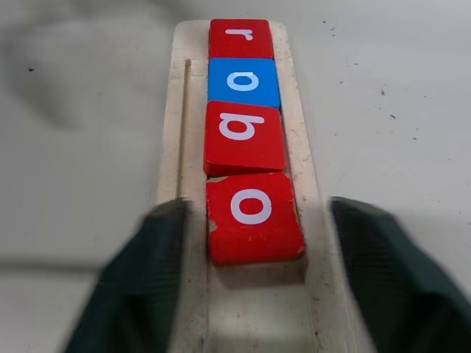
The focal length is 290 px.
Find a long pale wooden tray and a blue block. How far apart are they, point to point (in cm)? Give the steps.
Long pale wooden tray: pixel (290, 307), depth ≈ 9.1 cm
Blue block: pixel (257, 90), depth ≈ 12.7 cm
Offset in the image plane ≈ 7.9 cm
Depth offset = 12.7 - 9.1 = 3.6 cm
Straight-line distance = sqrt(offset in the image plane^2 + depth offset^2) = sqrt(7.9^2 + 3.6^2) = 8.7 cm
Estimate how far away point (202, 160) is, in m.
0.116
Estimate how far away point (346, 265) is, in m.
0.090
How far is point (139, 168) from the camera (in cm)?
11.9
